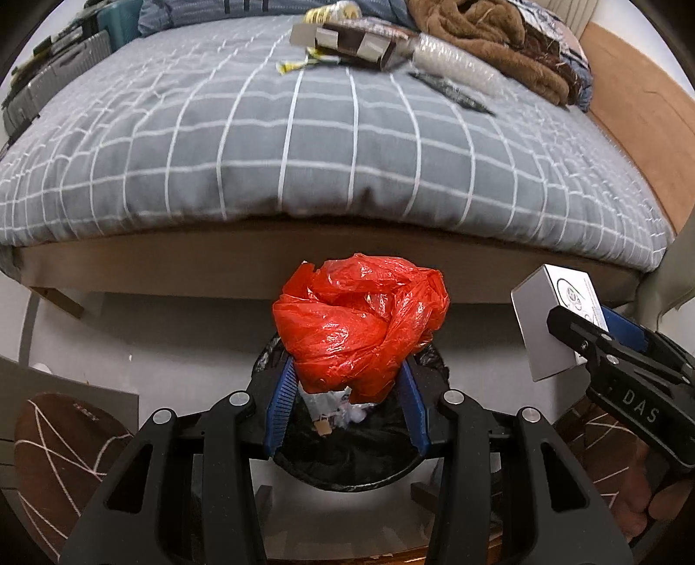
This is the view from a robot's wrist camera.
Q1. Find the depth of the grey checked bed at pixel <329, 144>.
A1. 17.2 cm

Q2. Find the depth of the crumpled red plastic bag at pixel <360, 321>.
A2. 10.3 cm

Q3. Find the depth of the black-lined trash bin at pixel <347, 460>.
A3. 36.2 cm

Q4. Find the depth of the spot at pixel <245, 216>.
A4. 19.2 cm

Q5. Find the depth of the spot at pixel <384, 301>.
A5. 11.0 cm

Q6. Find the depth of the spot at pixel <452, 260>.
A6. 29.7 cm

